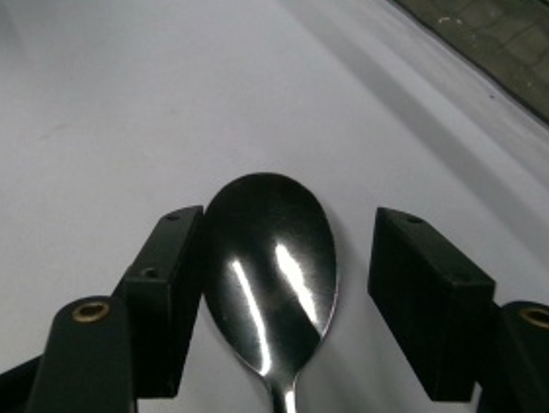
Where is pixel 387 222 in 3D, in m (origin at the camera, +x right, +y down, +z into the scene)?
(0.023, 0.003, 0.089)

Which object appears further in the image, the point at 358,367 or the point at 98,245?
the point at 98,245

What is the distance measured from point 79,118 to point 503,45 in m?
0.141

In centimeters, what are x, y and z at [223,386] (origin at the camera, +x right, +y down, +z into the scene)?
(-1.3, 4.6, 10.7)

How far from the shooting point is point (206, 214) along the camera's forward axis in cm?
9.7

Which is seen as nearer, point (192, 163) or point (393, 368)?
point (393, 368)

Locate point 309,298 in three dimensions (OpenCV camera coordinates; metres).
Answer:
(0.008, 0.020, 0.093)

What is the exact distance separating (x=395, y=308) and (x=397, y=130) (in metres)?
0.068

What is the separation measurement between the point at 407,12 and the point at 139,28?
0.104 metres

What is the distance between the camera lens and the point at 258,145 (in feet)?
0.454

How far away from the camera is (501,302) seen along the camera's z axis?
0.361 feet

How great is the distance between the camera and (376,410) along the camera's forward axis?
102 millimetres

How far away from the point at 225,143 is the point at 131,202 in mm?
36

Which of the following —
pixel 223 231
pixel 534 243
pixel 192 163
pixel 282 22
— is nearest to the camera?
pixel 223 231

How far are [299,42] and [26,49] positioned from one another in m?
0.115

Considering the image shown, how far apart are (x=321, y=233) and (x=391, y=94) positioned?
0.224ft

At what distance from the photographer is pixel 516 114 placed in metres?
0.134

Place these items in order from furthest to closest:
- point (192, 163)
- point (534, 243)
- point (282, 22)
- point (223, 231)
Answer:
point (282, 22) → point (192, 163) → point (534, 243) → point (223, 231)

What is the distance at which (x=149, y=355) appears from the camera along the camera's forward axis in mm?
64

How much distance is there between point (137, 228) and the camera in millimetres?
129

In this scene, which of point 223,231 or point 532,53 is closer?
point 223,231

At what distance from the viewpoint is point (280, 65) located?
0.501 ft

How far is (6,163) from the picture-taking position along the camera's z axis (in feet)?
0.478
